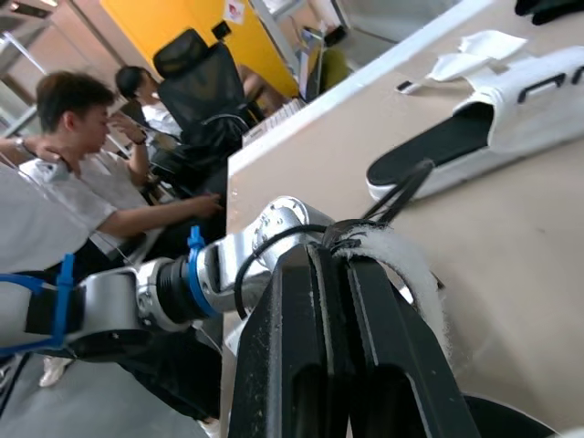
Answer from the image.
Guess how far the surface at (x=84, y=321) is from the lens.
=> I'd say 284 millimetres.
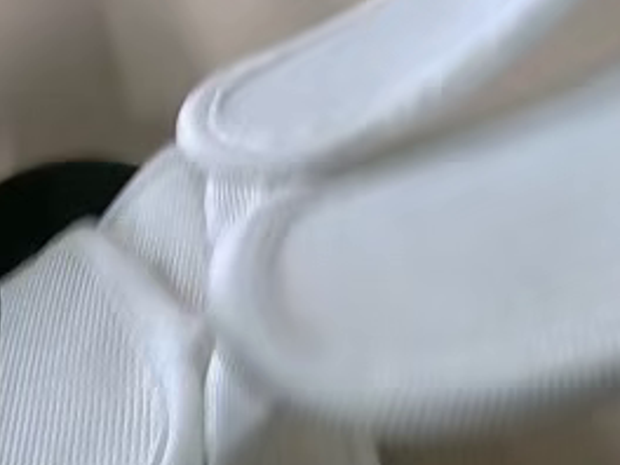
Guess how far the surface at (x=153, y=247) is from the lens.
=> I'd say 149 millimetres.
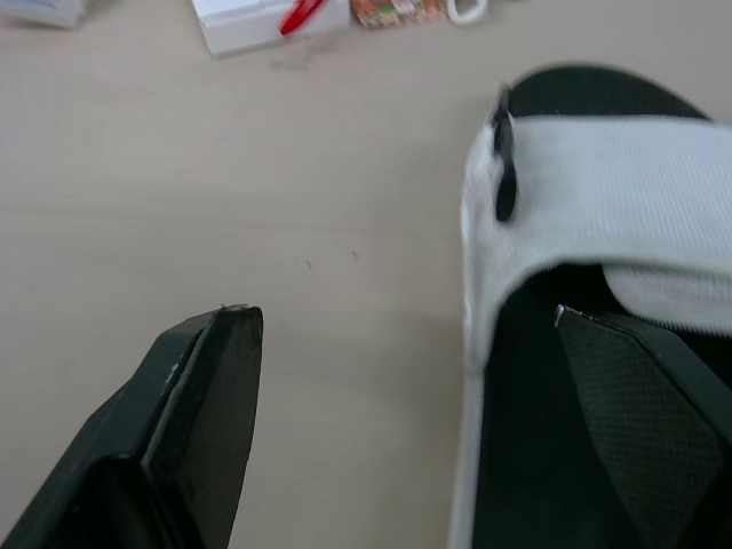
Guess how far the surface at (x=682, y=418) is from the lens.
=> I'd say 63 millimetres.
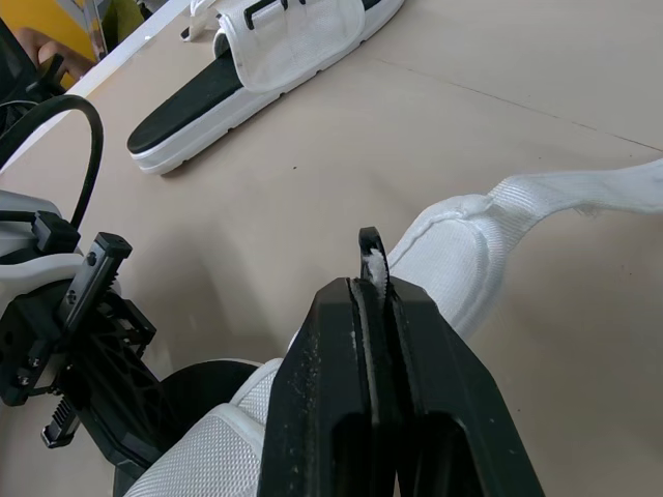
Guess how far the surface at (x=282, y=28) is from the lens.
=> I'd say 280 millimetres.
